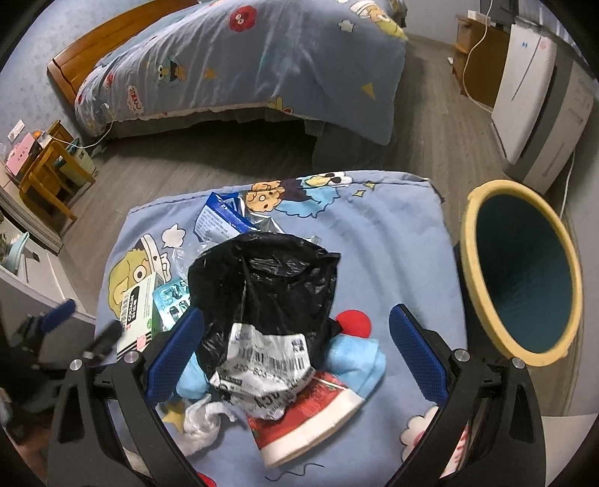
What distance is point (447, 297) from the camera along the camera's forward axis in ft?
0.66

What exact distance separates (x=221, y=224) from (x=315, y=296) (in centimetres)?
13.8

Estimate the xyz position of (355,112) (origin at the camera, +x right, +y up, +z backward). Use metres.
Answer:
(0.120, 0.271, -0.406)

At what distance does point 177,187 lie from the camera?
714 millimetres

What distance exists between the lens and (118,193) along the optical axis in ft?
2.62

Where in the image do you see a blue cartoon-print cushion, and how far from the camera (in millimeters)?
(393, 239), 241 millimeters

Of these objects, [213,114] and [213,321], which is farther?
[213,114]

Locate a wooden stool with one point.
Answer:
[52, 175]

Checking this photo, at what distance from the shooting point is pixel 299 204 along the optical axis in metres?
0.29

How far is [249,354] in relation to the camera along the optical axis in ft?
0.48

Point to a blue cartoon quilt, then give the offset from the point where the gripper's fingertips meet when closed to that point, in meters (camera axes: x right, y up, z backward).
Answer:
[243, 60], offset (-0.125, 0.470, -0.272)

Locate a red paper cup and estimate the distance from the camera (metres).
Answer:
(307, 419), 0.143 metres

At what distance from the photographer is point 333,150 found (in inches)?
22.45

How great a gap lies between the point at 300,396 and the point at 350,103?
0.48 metres

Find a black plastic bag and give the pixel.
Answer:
(270, 284)

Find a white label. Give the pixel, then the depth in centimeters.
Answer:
(261,359), 14.7 centimeters

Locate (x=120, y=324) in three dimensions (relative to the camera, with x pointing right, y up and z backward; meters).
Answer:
(-0.149, -0.067, -0.143)

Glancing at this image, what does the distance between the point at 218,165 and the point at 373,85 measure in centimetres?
56.6

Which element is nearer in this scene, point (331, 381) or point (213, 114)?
point (331, 381)

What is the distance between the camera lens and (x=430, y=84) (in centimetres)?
88.1

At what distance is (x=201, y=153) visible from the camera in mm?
786

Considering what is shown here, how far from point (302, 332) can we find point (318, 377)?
5.8cm
